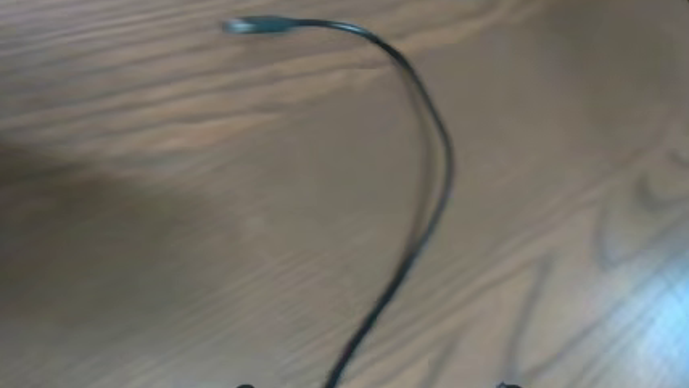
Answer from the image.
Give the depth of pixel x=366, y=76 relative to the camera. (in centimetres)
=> ~38.4 centimeters
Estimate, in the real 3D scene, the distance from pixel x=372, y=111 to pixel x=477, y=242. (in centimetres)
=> ~11.8 centimeters
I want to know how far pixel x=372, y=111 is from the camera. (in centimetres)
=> ~37.3 centimeters
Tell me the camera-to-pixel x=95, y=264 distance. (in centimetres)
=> ~26.8 centimeters
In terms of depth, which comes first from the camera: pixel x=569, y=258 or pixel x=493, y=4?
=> pixel x=569, y=258
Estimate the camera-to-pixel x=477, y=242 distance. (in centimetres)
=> ~36.3 centimeters
